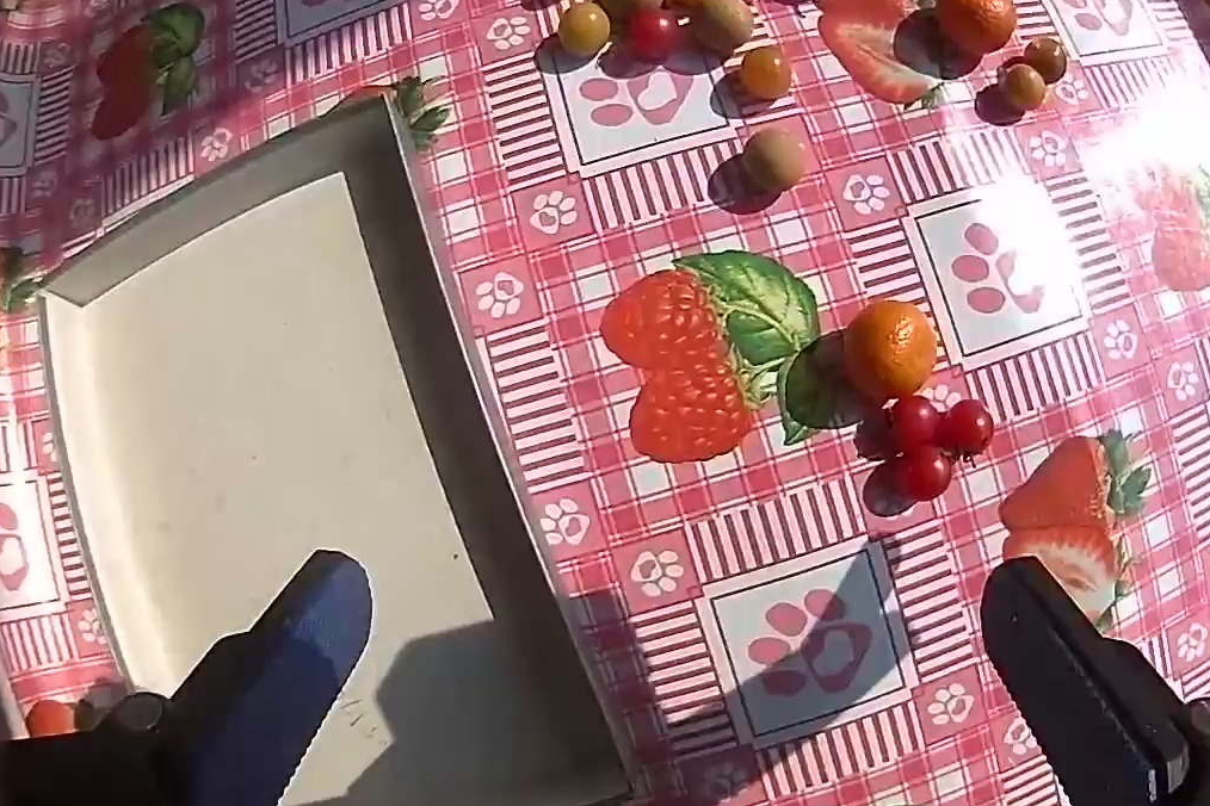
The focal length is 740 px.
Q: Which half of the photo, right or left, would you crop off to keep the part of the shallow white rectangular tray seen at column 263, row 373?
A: Right.
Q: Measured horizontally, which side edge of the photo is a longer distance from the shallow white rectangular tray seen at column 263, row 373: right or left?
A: Right.
